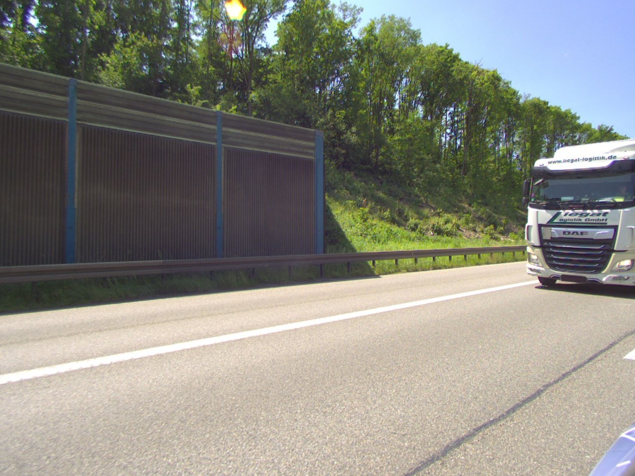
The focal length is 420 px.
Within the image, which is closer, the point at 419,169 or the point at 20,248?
the point at 20,248

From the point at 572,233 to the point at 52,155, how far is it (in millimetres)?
12690

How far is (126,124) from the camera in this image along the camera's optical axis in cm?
1054

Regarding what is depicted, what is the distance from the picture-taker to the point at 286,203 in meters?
14.0

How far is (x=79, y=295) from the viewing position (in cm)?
845

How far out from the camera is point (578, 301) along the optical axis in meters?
9.20

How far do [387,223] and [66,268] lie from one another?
26.9 metres

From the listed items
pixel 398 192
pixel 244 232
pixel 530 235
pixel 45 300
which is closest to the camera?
pixel 45 300

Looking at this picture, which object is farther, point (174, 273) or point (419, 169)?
point (419, 169)

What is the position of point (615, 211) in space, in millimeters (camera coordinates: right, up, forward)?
(7015, 618, 10363)

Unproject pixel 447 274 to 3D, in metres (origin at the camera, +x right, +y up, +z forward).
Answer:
(4.38, -1.18, 14.61)

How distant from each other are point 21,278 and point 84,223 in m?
2.25

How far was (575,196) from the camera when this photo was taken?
36.2ft

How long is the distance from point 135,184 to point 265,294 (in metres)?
4.46

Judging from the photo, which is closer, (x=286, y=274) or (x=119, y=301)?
(x=119, y=301)

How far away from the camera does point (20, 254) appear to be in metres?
8.93

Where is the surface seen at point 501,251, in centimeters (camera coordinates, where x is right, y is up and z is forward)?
(982, -70, 2324)

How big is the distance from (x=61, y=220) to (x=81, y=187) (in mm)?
867

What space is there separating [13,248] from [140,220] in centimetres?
282

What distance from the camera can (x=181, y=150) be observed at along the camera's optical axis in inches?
453

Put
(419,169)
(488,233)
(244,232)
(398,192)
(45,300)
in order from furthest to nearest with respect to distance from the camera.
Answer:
(419,169)
(398,192)
(488,233)
(244,232)
(45,300)

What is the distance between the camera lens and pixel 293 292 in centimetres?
1003

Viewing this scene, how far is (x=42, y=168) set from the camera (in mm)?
9196
